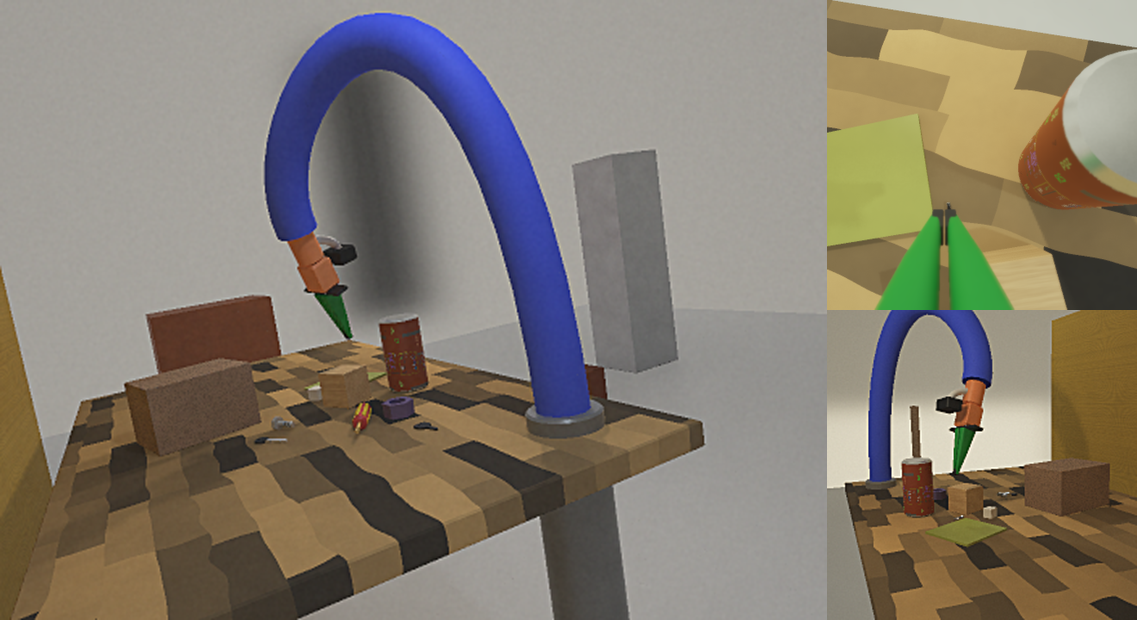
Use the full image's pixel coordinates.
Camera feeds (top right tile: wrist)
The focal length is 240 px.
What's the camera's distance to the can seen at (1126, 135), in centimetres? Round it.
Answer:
11 centimetres
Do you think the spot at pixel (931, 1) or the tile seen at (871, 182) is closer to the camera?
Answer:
The tile seen at (871, 182)
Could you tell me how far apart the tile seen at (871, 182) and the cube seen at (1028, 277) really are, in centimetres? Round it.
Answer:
15 centimetres
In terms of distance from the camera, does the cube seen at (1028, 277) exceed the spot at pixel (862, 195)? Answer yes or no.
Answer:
No
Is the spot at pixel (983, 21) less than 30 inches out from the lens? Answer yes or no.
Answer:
No
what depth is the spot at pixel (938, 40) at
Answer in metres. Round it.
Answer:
0.26 metres
